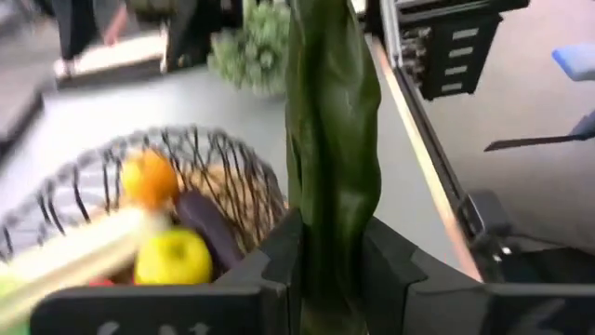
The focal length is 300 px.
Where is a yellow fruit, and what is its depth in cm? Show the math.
Position in the image: (174, 261)
Opposite edges: (137, 256), (210, 256)
Apparent size = 210 − 137 = 73 px
Actual size ≈ 6.8 cm
Distance from the camera = focal length × actual size ÷ apparent size = 300 × 6.8 ÷ 73 = 27.9 cm
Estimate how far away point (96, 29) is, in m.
0.27
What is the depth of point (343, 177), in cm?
8.9
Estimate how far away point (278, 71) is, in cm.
44.6
